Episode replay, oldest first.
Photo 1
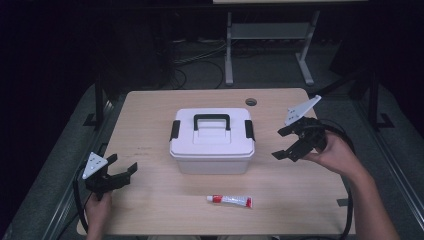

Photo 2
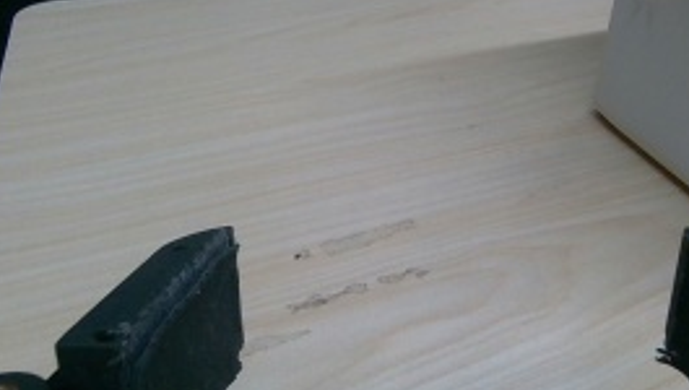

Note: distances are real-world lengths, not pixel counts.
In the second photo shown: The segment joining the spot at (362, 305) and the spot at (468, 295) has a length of four centimetres.
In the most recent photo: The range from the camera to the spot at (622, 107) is twenty-eight centimetres.
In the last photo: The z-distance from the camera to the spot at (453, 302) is twenty-one centimetres.
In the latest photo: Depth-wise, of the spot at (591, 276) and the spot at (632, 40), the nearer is the spot at (591, 276).
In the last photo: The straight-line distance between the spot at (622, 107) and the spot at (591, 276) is eleven centimetres.
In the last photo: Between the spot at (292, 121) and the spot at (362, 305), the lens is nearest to the spot at (362, 305).
